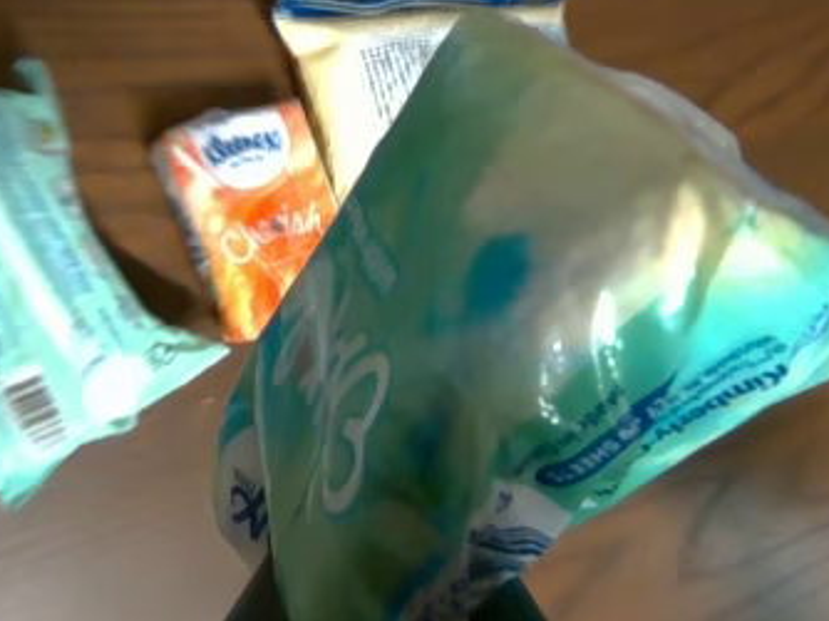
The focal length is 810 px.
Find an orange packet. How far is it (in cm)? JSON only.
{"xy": [237, 160], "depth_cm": 27.0}
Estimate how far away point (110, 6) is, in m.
0.277
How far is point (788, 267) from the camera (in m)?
0.067
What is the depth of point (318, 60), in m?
0.284
